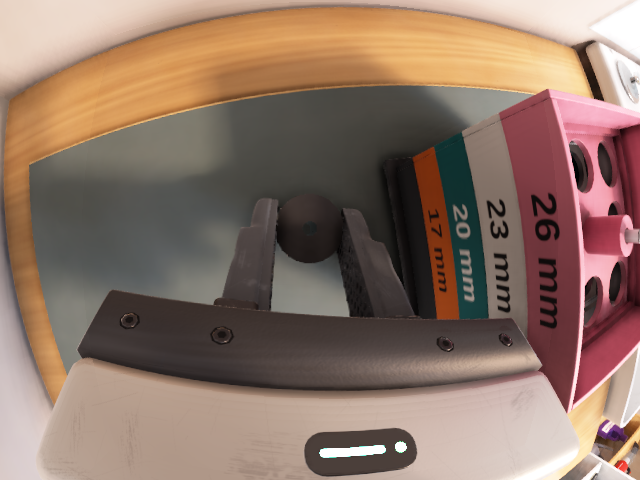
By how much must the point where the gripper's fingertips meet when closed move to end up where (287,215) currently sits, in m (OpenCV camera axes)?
(-0.009, -0.002, -0.015)

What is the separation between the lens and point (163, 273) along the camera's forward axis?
0.180 metres

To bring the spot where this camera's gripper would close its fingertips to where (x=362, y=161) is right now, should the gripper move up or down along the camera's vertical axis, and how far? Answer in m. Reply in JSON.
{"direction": "up", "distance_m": 0.044}

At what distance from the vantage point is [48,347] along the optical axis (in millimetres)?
171

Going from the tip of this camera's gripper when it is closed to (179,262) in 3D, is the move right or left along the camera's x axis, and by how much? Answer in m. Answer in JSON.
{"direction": "left", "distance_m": 0.085}

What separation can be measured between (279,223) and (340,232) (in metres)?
0.029

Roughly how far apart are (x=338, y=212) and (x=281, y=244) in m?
0.030

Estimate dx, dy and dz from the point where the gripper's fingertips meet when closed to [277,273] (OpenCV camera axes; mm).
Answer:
(-21, 31, 39)

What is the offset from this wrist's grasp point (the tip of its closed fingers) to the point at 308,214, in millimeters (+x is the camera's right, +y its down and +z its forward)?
(1, -2, -14)

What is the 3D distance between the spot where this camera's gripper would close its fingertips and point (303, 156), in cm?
6.1

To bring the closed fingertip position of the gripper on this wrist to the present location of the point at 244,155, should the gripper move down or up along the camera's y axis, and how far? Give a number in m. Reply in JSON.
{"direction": "up", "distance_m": 0.045}

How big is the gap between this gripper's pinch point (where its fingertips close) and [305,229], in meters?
0.042

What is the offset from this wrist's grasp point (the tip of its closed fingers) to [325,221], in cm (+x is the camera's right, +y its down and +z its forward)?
(0.9, 0.1, -1.2)

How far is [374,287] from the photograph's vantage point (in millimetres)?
100

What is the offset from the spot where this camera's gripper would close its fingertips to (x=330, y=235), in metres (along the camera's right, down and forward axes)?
(0.011, 0.007, -0.012)

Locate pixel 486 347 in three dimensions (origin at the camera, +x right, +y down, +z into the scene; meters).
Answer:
(0.042, 0.027, 0.065)

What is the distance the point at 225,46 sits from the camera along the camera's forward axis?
0.626 ft

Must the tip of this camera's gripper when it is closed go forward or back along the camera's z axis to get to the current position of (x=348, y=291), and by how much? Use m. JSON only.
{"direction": "back", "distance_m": 0.031}

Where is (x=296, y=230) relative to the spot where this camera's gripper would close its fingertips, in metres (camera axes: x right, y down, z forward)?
(-0.004, 0.005, -0.014)

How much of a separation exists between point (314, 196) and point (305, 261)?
0.030m
